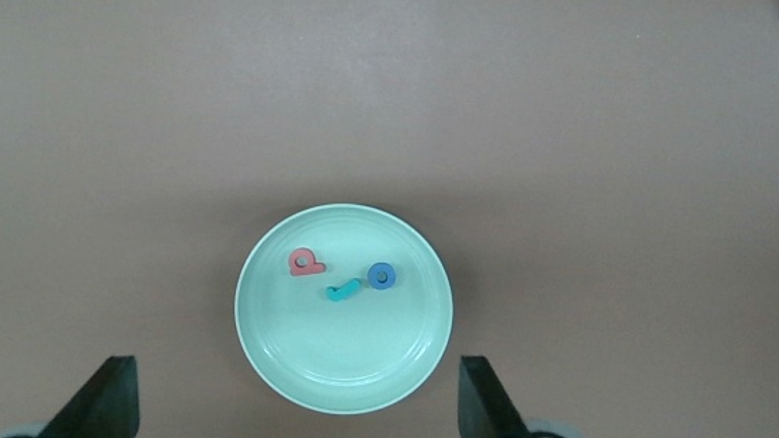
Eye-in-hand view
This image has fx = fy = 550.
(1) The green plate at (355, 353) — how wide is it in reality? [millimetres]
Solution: About 198 mm.
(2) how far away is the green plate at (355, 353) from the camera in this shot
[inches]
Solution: It's about 20.4 in away.
